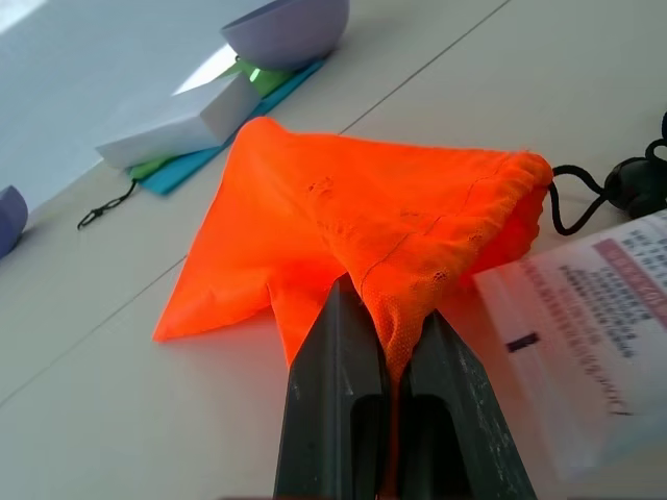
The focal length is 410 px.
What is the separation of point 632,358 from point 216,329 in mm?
161

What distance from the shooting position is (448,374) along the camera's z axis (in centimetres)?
6.3

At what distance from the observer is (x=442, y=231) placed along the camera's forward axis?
89mm

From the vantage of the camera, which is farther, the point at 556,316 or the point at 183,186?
the point at 183,186

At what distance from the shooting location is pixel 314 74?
399 mm

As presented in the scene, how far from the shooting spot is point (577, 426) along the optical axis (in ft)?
0.32

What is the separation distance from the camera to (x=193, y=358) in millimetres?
189

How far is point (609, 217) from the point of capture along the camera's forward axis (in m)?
0.14

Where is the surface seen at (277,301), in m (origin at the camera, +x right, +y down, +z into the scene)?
(-0.019, 0.017, 0.144)

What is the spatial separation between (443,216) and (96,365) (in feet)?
0.69

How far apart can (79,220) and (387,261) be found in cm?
44.6

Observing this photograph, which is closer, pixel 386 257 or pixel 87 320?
pixel 386 257

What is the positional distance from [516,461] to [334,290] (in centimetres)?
4.2

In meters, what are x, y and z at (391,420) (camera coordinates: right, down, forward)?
(0.009, 0.027, 0.065)

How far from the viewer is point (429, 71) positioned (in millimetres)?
280

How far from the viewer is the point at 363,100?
299 mm
